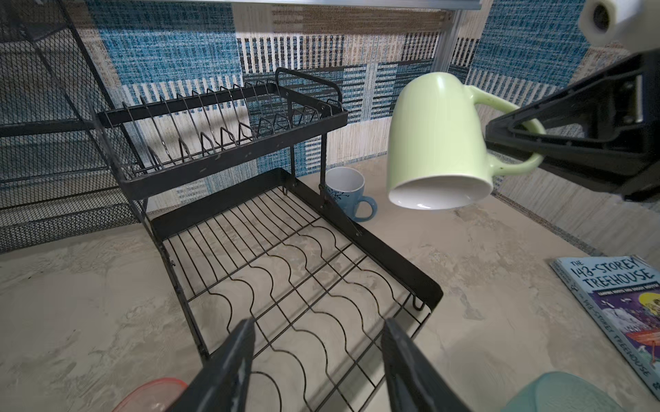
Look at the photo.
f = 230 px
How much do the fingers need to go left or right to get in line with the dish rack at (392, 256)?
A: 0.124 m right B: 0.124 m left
A
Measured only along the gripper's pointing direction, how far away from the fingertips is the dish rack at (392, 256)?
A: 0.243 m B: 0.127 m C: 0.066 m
A
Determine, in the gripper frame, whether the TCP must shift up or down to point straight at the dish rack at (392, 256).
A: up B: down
B
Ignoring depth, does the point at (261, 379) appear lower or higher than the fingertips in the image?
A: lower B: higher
A
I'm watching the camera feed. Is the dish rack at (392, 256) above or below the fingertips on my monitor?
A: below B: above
B
